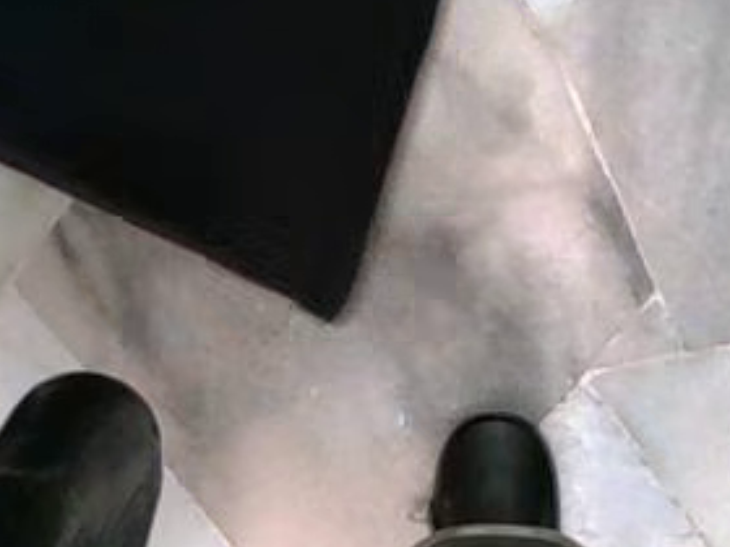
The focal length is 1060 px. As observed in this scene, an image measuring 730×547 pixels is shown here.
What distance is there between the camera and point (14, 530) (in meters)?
0.070

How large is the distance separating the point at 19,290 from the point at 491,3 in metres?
0.334

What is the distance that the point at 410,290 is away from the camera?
621 millimetres

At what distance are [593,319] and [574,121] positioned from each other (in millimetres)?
114

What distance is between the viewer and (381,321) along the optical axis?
622 millimetres

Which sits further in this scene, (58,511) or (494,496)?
(494,496)

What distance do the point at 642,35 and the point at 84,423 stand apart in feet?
1.880

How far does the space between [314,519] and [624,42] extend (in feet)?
1.081

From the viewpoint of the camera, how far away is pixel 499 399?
0.614 meters

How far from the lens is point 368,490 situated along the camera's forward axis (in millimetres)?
620

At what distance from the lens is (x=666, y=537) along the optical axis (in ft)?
1.976

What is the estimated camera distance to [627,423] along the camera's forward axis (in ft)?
1.989

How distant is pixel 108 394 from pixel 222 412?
54.0 cm

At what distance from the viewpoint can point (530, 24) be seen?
2.038ft

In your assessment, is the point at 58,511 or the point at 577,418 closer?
the point at 58,511

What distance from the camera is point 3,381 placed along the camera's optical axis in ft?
2.119

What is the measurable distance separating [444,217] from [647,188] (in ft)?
0.376

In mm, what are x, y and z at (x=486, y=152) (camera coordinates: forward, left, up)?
(620, -69, 70)

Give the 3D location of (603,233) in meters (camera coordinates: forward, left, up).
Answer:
(0.610, -0.135, 0.022)

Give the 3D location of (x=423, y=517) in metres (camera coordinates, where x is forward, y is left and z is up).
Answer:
(0.617, -0.034, -0.144)
